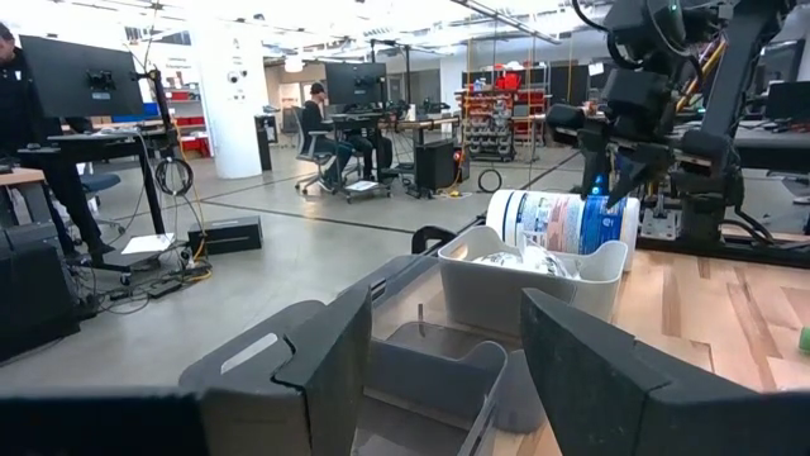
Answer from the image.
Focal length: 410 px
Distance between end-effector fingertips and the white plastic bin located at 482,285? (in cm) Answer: Something like 26.9cm.
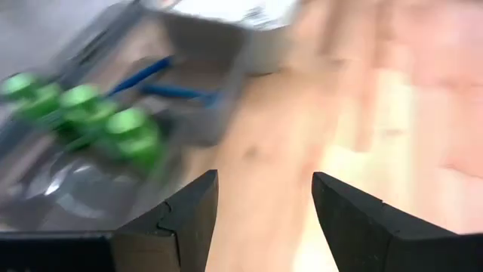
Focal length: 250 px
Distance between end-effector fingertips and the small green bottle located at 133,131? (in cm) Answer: Something like 13.1cm.
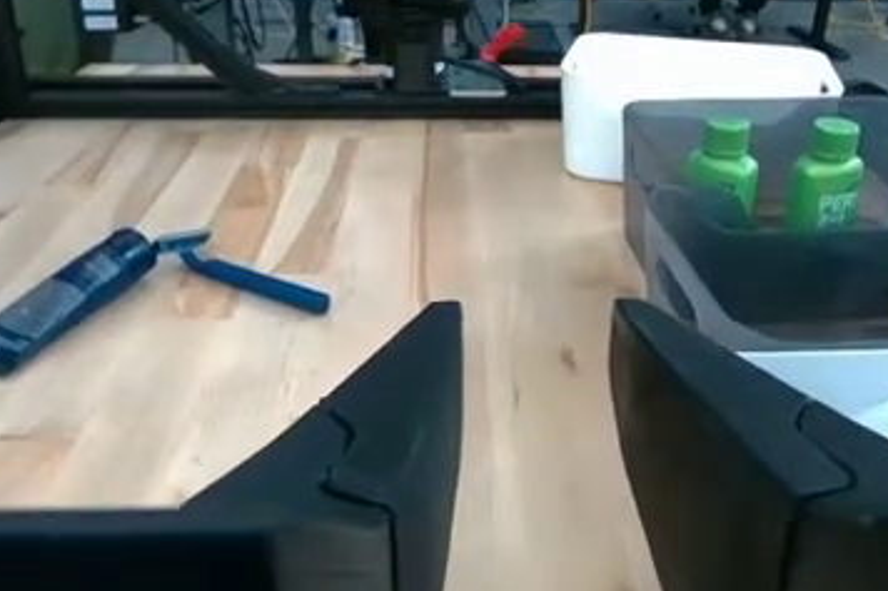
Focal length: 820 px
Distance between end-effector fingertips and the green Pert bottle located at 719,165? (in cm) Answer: Something like 33.0cm.
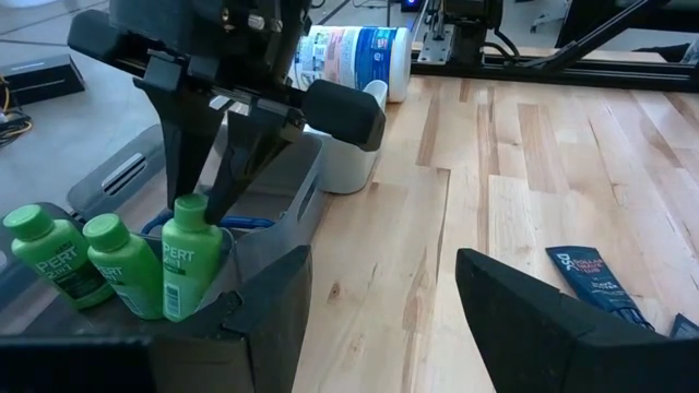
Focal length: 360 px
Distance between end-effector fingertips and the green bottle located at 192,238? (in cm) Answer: Something like 15.4cm.
